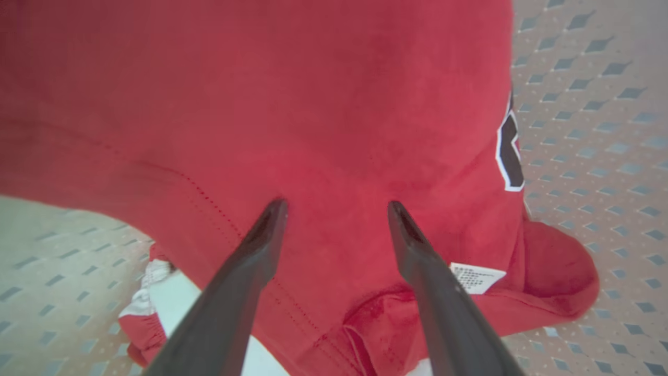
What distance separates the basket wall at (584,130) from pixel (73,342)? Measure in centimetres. 27.1 centimetres
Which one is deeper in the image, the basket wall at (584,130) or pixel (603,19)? The basket wall at (584,130)
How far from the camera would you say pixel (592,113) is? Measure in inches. 4.4 inches
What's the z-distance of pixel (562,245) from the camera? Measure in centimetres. 14.9 centimetres
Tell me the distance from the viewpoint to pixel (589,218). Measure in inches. 5.4 inches
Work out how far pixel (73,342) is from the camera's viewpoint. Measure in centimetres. 11.1 centimetres
